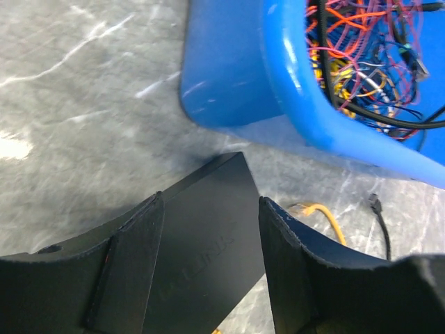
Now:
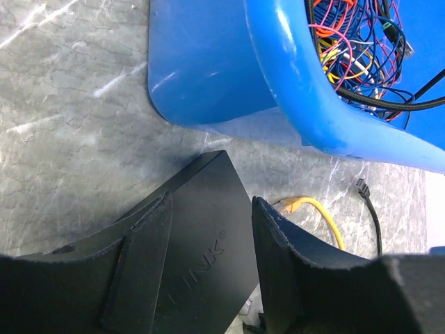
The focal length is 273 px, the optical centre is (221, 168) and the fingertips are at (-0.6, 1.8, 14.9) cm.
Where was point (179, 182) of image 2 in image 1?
[195, 178]
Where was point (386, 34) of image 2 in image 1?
[402, 57]
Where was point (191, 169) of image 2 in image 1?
[209, 167]
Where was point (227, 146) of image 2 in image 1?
[245, 149]
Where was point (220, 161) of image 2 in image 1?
[236, 161]
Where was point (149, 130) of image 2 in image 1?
[177, 129]
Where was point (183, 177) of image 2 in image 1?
[200, 174]
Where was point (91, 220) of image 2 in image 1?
[124, 199]
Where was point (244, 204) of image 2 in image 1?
[255, 202]
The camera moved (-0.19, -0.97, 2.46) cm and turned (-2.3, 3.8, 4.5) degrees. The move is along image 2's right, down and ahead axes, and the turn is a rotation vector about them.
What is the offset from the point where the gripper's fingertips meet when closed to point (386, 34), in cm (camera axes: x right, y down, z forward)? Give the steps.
Same point in image 1: (402, 57)
Lens distortion: small
Without the rotation = (402, 57) rotated by (2.3, -3.8, -4.5) degrees = (371, 36)
Shift in x = 371 - 386 = -15 px
Pixels from centre = 371 - 221 = 150 px
Depth = (focal length * move right - pixels from centre * move ahead) / shift = (273 * (-0.19) - 150 * 2.46) / (-15) = (-51.87 - 369) / (-15) = -420.87 / (-15) = 28.1 cm
Right of the camera ≈ 17.2 cm
Down from the camera ≈ -14.0 cm
Offset = (right, down, depth) - fingertips = (17.2, -14.0, 28.1) - (-0.6, 1.8, 14.9) = (17.8, -15.8, 13.2) cm
Would closing now pinch that exact spot? no
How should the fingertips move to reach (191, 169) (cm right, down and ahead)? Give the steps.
Same point in image 1: (209, 167)
Lens distortion: small, but there's too little parallax to triangulate reliably
Depth by eye ≈ 18.3 cm
Right of the camera = (x - centre x) * depth / focal length = (191 - 221) * 18.3 / 273 = -2.0 cm
Down from the camera = (y - centre y) * depth / focal length = (169 - 168) * 18.3 / 273 = 0.1 cm
Offset = (right, down, depth) - fingertips = (-2.0, 0.1, 18.3) - (-0.6, 1.8, 14.9) = (-1.4, -1.7, 3.4) cm
Would closing now pinch that exact spot? no
